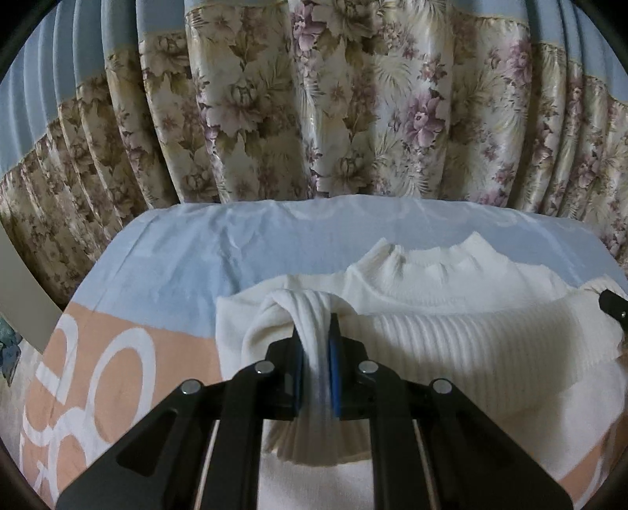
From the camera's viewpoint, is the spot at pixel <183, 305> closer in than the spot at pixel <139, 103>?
Yes.

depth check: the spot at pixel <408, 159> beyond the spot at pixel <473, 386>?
Yes.

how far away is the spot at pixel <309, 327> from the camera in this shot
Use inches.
4.3 in.

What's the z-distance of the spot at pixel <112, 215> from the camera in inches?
25.1 in.

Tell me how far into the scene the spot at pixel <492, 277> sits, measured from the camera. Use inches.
8.3 in.

